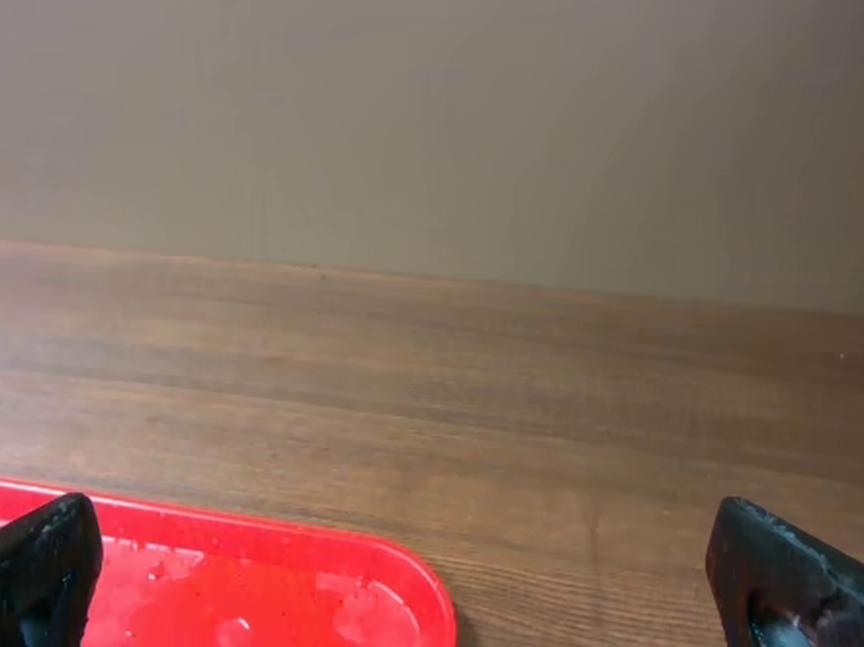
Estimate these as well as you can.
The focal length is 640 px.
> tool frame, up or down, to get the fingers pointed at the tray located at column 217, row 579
Go down.
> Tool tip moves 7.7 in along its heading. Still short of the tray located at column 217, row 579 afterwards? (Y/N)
N
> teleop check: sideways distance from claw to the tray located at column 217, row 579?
From here, 9 cm left.
